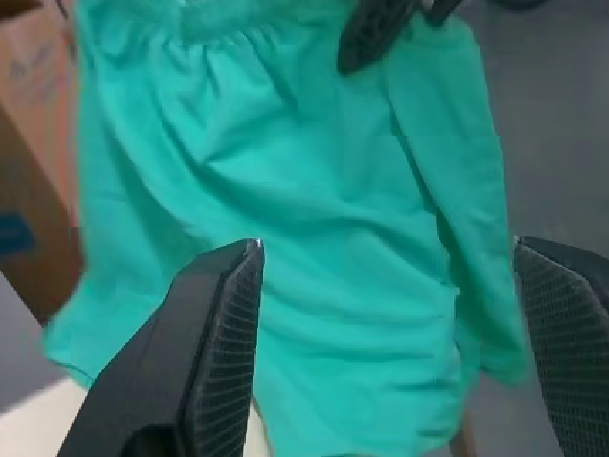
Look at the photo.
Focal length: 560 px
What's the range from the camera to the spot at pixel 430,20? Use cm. 30.6 centimetres
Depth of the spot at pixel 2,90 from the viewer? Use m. 0.882 metres
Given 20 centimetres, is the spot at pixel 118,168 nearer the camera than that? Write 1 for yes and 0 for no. 0
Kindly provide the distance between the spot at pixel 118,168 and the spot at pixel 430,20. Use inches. 8.6 inches
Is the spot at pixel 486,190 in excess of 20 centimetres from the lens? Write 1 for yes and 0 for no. 1
